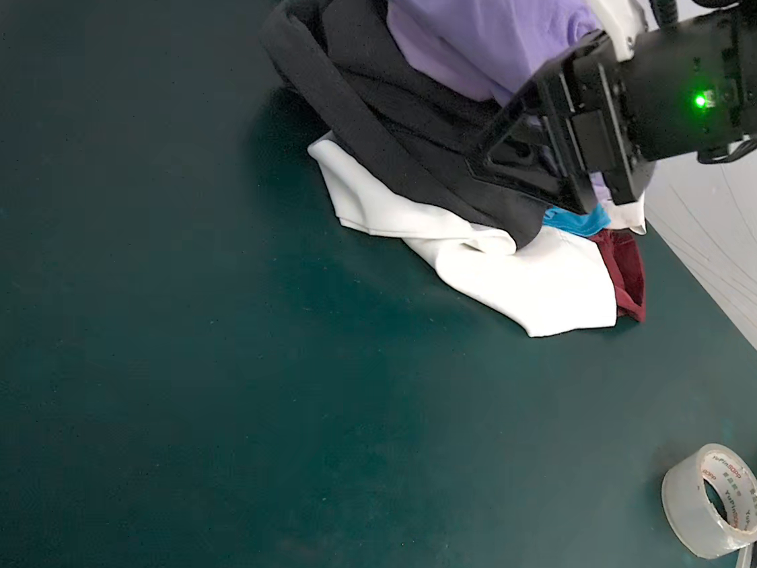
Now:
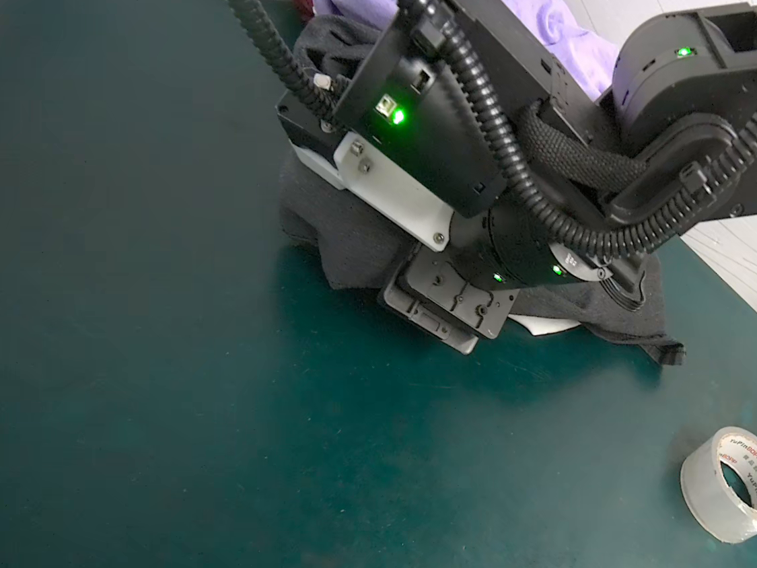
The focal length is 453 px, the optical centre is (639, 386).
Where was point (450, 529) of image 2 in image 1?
[433, 527]
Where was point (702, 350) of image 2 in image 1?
[686, 365]
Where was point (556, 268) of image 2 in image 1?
moved
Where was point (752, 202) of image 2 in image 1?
moved
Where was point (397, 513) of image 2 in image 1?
[380, 505]
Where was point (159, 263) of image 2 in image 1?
[143, 219]
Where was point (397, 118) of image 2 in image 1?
moved
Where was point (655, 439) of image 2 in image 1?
[639, 449]
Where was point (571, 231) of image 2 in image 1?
moved
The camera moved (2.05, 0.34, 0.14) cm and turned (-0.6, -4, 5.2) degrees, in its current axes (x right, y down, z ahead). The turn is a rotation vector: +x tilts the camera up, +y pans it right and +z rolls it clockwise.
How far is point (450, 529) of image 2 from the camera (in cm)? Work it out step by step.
In image 1: (433, 527)
Lens distortion: small, but non-square pixels can throw off triangulation
Depth by eye ≈ 29.0 cm
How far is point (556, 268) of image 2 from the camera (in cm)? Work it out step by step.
In image 1: it moved, so can't triangulate
Depth by eye ≈ 22.8 cm
